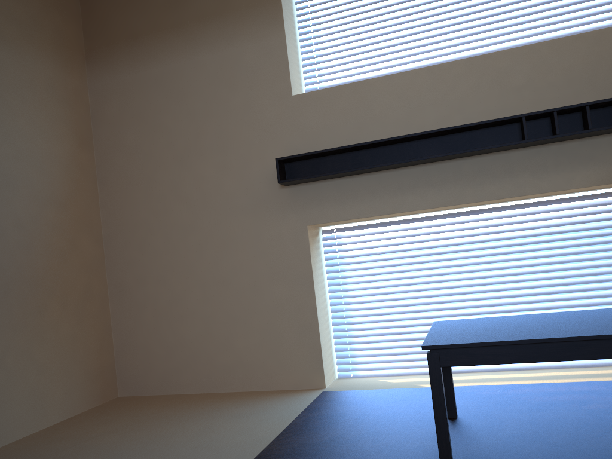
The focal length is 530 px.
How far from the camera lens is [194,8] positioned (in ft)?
16.1

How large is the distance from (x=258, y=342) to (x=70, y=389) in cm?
165

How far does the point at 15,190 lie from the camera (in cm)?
424

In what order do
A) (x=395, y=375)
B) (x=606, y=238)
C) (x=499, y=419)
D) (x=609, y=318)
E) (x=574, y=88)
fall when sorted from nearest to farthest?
(x=609, y=318) → (x=499, y=419) → (x=574, y=88) → (x=606, y=238) → (x=395, y=375)

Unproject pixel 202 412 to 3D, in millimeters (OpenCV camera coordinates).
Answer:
(-811, 1331, 4167)

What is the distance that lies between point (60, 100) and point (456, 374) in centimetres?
429

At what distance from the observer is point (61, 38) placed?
4971 millimetres

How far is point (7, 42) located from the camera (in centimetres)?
435

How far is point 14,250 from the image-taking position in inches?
164

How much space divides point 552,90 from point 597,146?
532mm

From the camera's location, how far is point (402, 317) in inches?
184

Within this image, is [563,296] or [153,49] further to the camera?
[153,49]

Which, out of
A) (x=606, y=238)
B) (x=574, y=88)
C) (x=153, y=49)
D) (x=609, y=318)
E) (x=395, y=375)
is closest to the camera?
(x=609, y=318)

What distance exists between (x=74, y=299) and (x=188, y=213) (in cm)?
126

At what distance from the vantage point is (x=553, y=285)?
14.1 feet

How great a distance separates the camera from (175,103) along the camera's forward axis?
4952mm

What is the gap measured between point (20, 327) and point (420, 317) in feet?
10.7

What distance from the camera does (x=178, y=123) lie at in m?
4.94

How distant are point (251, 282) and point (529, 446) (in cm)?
265

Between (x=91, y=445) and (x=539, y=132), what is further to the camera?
(x=539, y=132)

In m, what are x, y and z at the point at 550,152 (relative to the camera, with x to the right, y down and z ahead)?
(1.84, -0.68, 3.99)

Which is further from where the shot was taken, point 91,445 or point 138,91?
point 138,91

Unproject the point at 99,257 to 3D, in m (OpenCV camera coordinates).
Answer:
(-1.99, 0.14, 5.10)
